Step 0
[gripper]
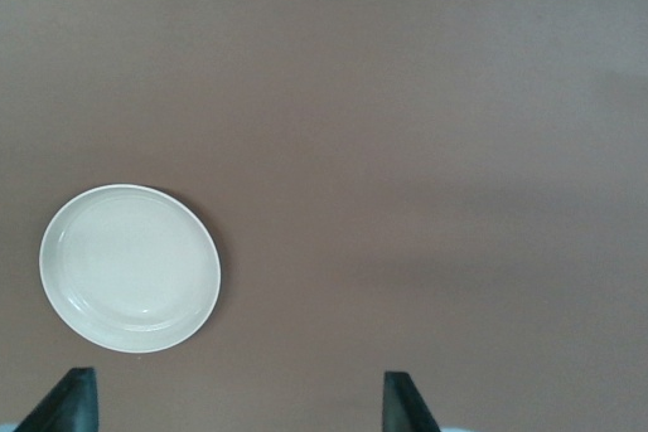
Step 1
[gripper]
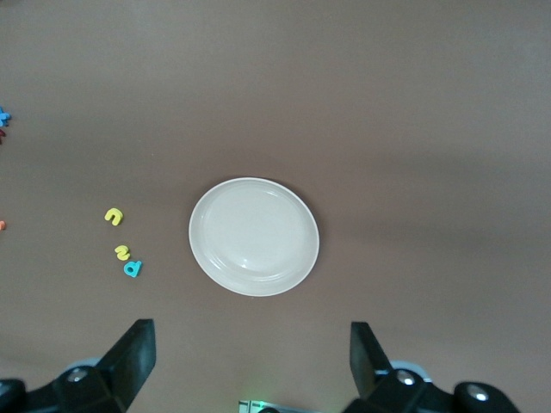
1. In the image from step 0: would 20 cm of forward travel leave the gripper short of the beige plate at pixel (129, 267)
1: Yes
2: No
1
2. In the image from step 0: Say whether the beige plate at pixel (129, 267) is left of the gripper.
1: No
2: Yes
2
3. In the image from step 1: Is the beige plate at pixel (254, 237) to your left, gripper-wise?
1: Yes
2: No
1
